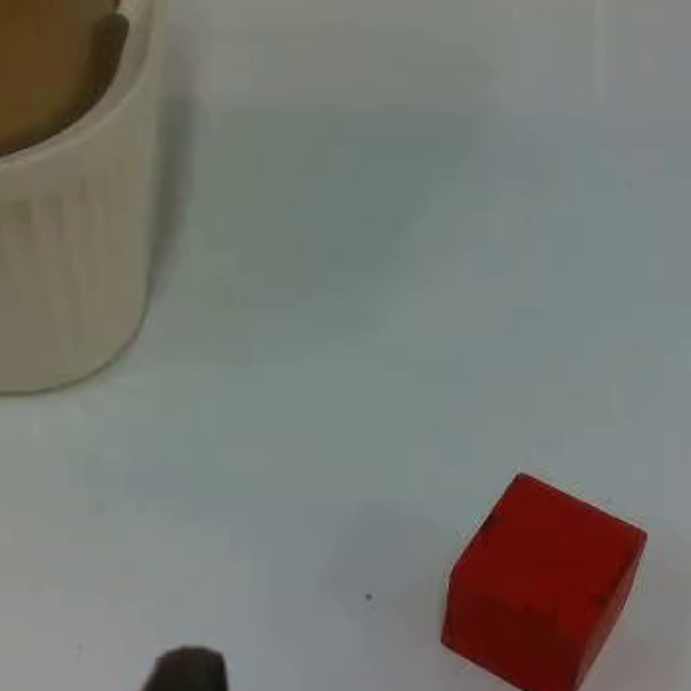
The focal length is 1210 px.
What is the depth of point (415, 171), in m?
0.62
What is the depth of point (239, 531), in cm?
48.2
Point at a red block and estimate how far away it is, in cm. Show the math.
Location: (545, 588)
Edges: (491, 671), (585, 503)
Size in pixels = √((585 - 491)² + (671 - 503)²) = 193 px
Physical size ≈ 6.9 cm
Distance = focal length · physical size / size in pixels = 1210 · 6.9 / 193 = 43.3 cm
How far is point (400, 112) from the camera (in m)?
0.65
